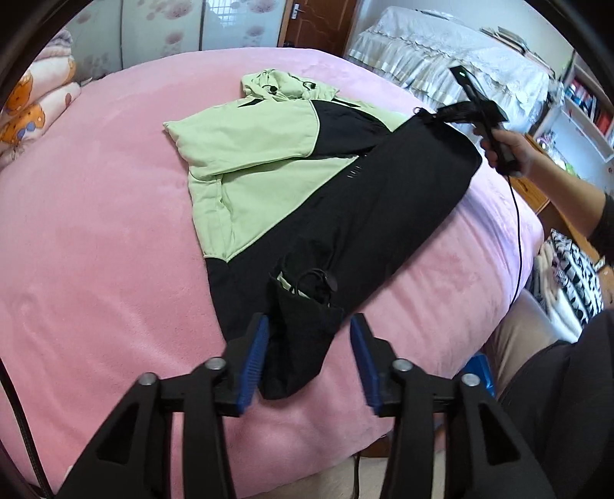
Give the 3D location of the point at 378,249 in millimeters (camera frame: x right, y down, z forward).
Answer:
(70, -11, 221)

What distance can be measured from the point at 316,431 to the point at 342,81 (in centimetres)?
93.0

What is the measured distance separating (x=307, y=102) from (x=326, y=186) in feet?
0.860

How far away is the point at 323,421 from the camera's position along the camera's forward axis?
0.157 m

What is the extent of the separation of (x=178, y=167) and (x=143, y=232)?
0.122m

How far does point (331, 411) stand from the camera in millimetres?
163

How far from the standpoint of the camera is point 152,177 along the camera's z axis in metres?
0.260

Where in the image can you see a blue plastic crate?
(479, 372)

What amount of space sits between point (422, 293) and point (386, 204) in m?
0.107

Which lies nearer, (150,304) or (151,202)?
(150,304)

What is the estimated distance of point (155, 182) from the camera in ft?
0.841

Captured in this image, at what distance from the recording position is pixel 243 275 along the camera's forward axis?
206mm

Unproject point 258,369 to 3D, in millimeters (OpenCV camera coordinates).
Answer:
(-20, 45, 90)

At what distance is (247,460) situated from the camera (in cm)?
12.8

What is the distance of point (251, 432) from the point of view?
142 millimetres

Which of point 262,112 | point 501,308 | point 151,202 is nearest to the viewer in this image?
point 151,202

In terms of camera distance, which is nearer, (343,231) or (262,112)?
(343,231)

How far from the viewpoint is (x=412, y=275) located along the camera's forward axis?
0.253 meters
